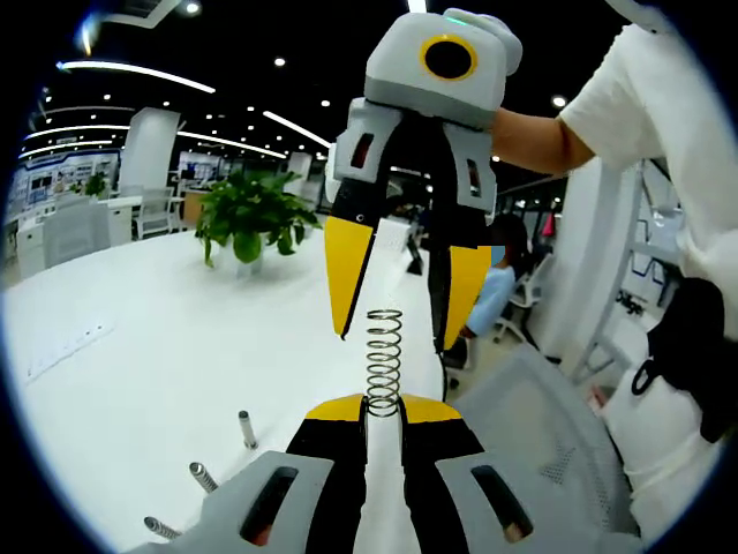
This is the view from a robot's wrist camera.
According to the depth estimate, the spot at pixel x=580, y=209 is 182.1 centimeters from the camera.
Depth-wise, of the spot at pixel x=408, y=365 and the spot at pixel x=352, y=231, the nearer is the spot at pixel x=352, y=231.
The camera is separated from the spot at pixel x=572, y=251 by 192.8 centimeters.
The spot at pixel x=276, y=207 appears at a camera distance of 56.0 centimeters.
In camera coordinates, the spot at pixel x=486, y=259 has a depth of 10.6 centimeters.
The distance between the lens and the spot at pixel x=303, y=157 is 497.8 centimeters.
